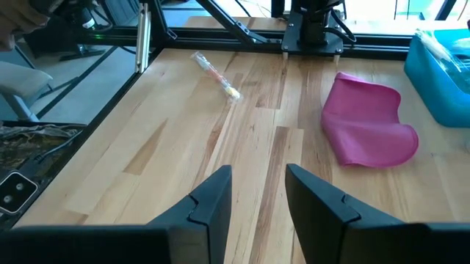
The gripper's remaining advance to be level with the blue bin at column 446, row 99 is 0.246 meters.
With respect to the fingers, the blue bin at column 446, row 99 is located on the right.
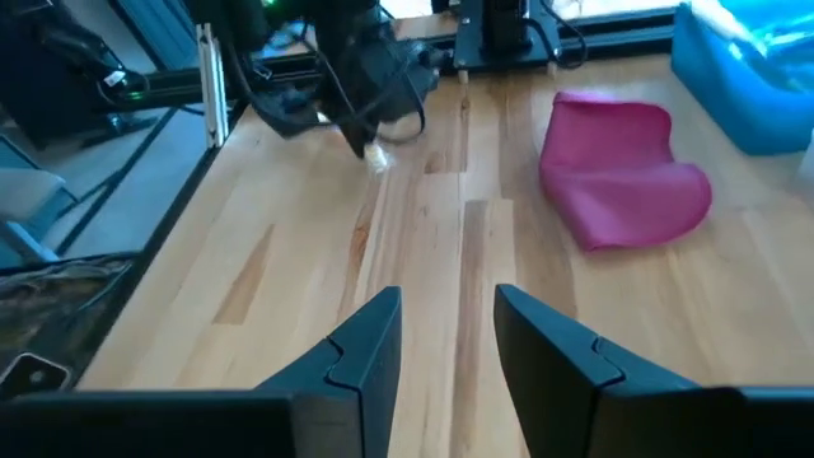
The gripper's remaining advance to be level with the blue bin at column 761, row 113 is 0.248 meters.
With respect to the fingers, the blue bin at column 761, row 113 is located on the right.
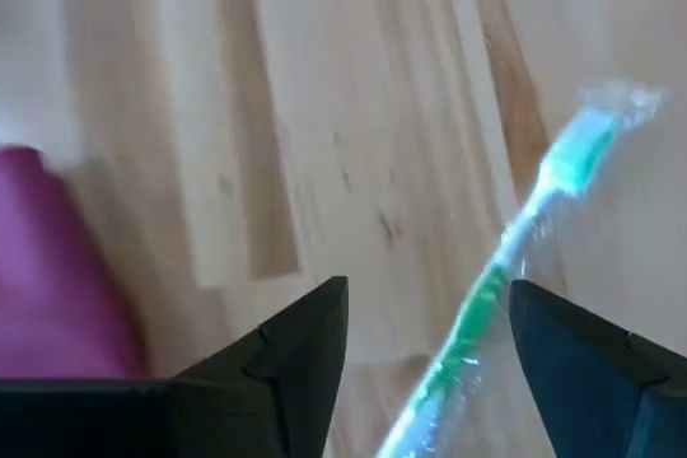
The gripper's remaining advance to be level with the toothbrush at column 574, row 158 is 0.053 meters.
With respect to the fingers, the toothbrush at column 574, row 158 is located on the right.
